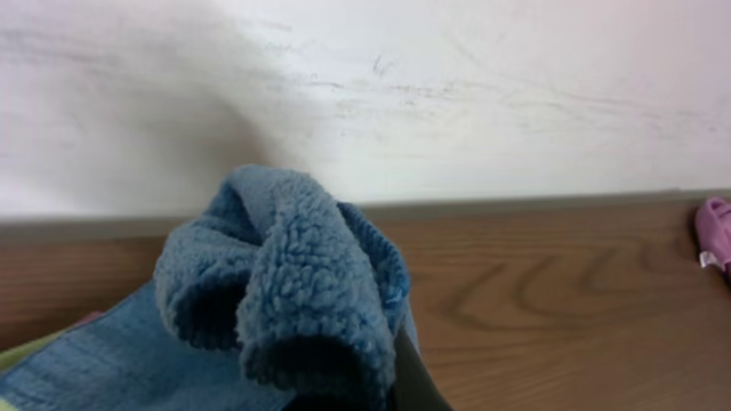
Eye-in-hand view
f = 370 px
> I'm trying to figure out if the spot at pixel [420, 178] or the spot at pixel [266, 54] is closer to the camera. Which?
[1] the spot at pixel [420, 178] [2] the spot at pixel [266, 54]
2
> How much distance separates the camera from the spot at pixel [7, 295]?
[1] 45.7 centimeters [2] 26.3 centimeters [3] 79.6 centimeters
2
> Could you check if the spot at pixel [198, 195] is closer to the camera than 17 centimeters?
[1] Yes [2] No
2
